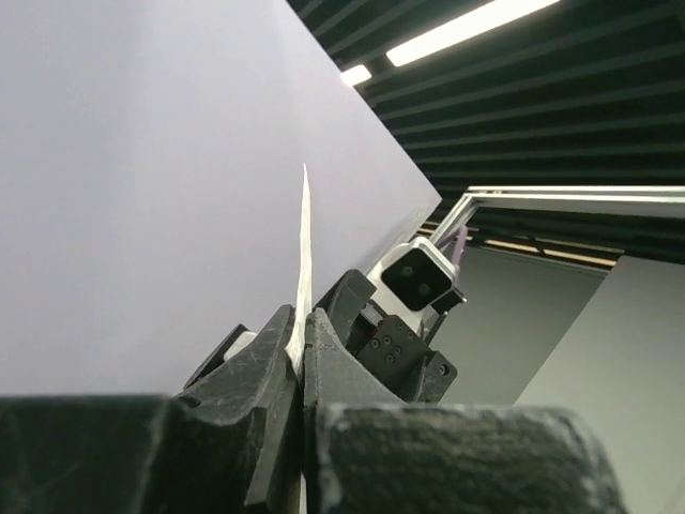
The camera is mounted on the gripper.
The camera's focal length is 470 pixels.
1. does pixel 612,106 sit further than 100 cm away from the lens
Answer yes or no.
yes
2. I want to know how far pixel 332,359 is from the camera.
3.8 in
